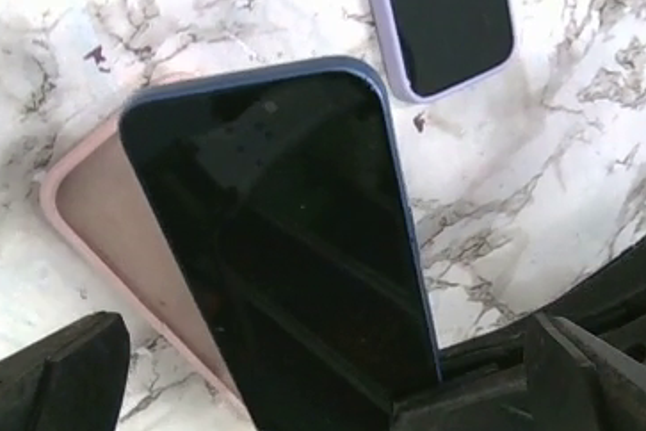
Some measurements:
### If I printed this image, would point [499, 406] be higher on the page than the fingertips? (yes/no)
No

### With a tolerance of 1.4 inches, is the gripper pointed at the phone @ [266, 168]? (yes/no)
Yes

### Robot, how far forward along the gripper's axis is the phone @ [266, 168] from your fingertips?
Around 2.0 inches

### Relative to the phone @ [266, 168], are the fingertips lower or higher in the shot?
Lower

